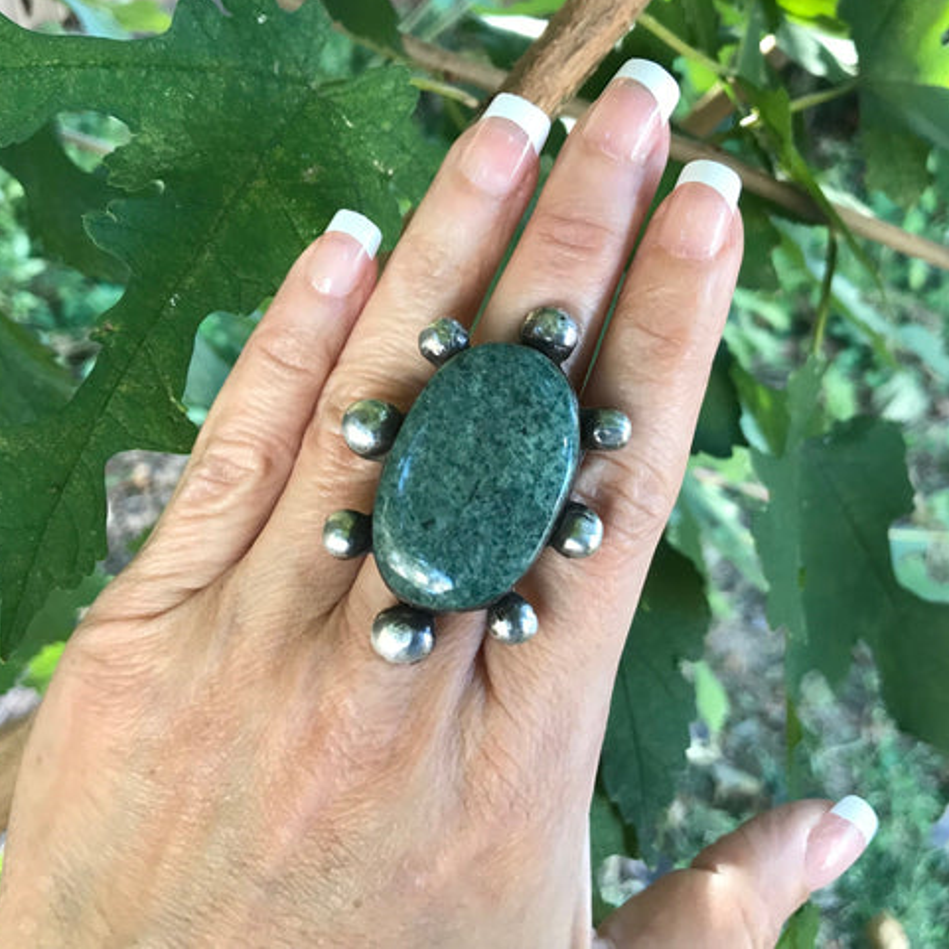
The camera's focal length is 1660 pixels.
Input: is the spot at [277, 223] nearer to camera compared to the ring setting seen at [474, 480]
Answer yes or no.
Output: no
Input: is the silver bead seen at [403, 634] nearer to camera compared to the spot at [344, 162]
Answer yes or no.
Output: yes
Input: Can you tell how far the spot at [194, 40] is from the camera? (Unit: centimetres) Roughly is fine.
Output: 26cm
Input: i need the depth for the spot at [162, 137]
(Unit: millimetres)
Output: 257mm
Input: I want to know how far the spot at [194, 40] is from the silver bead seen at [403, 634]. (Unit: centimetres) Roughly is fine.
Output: 10cm
